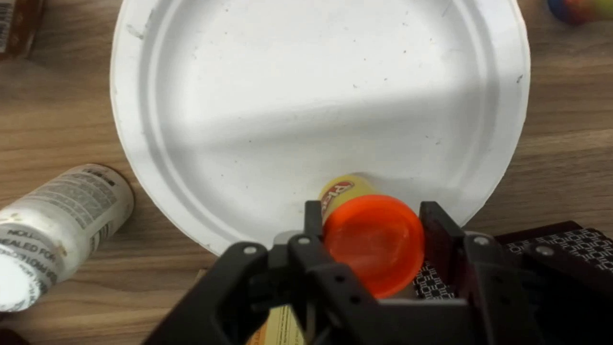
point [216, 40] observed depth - 19 cm
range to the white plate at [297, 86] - 20 cm
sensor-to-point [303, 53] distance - 19 cm
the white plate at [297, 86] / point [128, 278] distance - 19 cm
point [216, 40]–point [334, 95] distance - 7 cm
